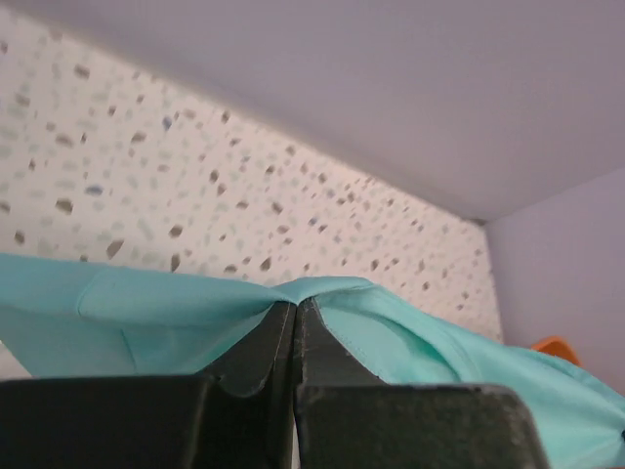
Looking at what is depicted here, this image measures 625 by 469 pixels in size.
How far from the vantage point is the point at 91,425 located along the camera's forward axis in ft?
0.102

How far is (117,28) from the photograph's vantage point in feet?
1.794

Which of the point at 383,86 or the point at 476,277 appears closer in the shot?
the point at 383,86

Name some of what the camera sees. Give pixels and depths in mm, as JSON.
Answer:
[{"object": "cloth", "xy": [410, 342], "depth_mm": 202}]

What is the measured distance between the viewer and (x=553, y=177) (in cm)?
84.4

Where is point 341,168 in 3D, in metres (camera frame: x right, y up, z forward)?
(0.044, 0.137, 0.755)

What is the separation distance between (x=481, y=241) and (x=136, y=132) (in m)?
0.820

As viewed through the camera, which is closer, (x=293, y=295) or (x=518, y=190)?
(x=293, y=295)

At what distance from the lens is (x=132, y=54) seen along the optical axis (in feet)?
1.884

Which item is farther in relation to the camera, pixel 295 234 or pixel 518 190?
pixel 518 190

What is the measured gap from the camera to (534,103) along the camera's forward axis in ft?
2.137

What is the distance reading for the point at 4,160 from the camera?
42.7cm

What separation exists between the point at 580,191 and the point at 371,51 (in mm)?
625

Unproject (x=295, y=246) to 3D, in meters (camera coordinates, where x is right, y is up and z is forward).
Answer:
(-0.038, -0.015, 0.623)

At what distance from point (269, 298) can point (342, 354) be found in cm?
5.5

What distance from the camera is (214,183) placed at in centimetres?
57.7

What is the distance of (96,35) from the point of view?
54.8 cm

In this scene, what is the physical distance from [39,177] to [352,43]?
17.75 inches
